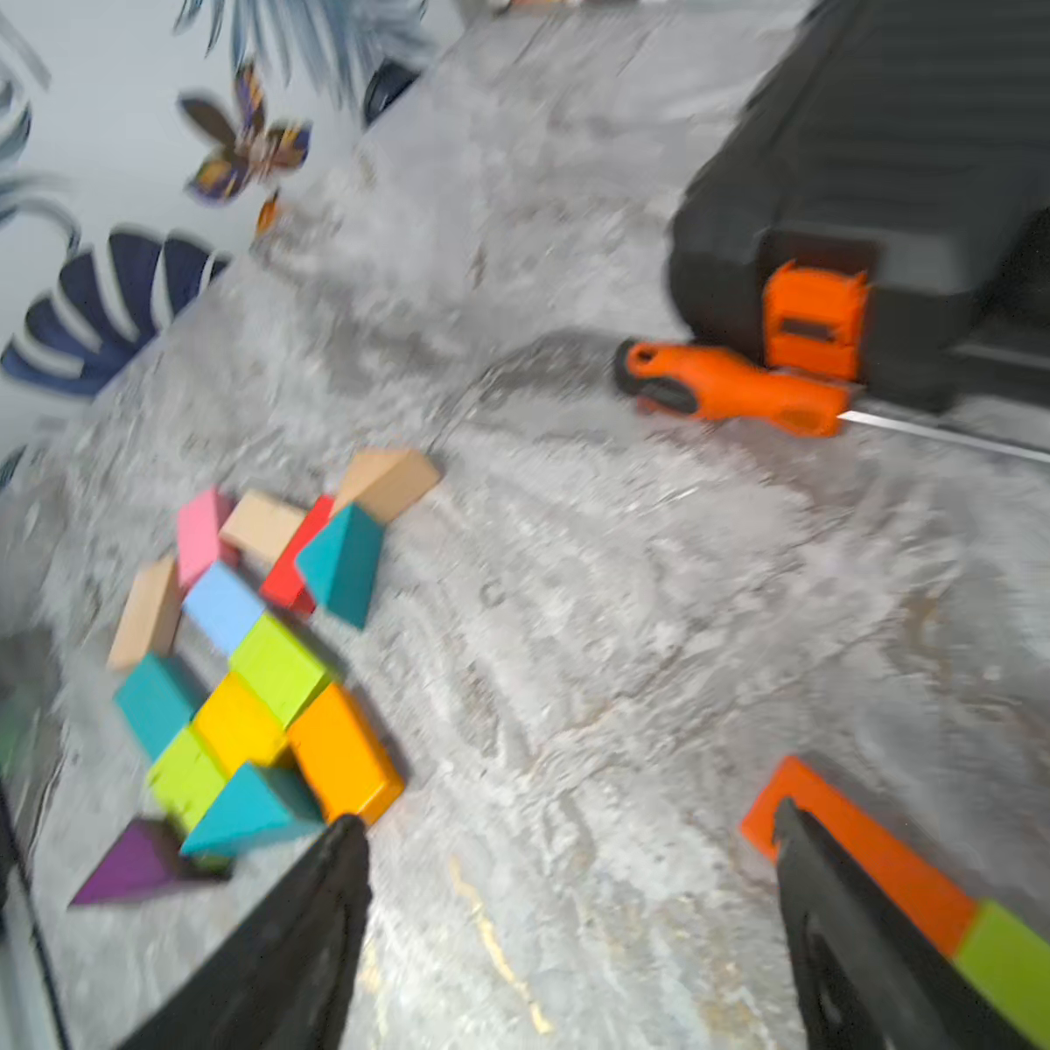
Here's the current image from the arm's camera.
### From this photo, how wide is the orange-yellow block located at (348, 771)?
~0.035 m

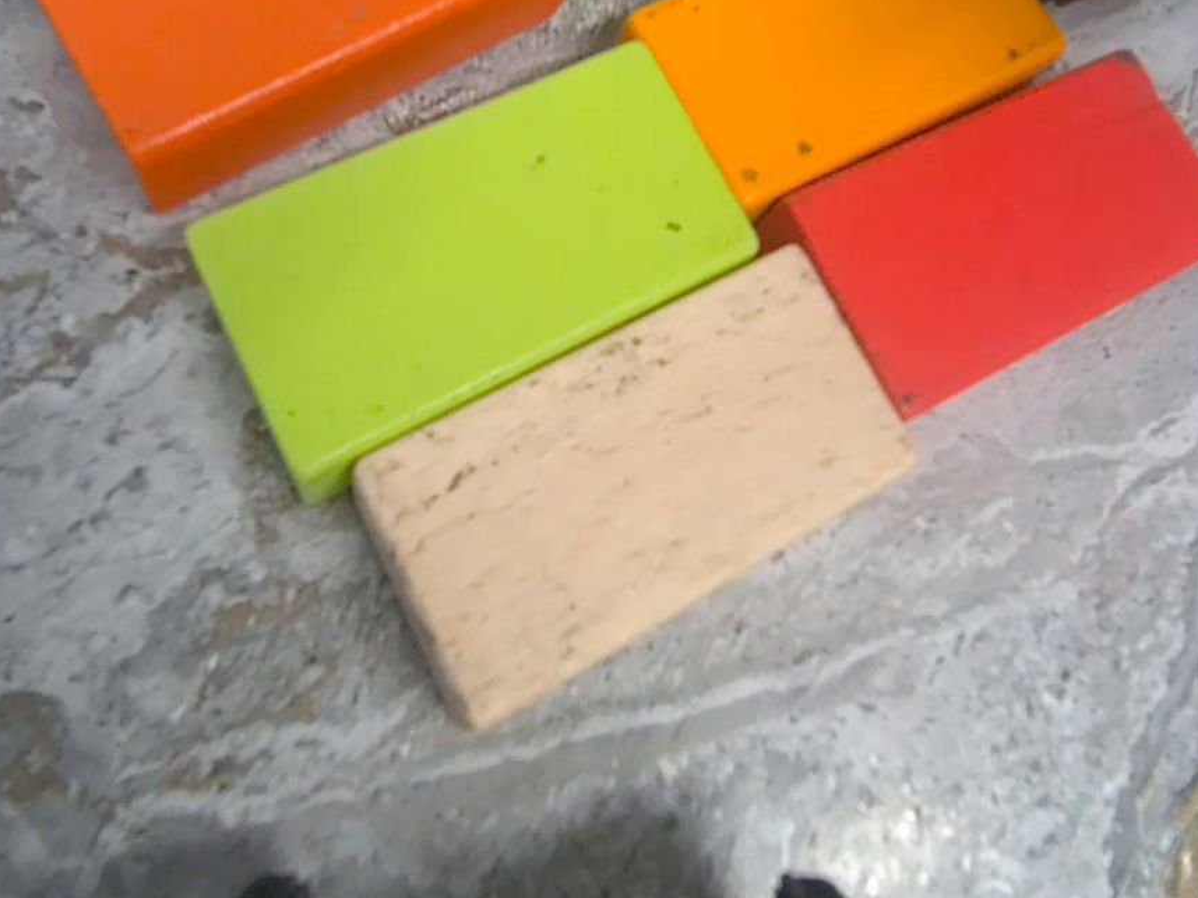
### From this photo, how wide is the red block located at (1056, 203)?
~0.027 m

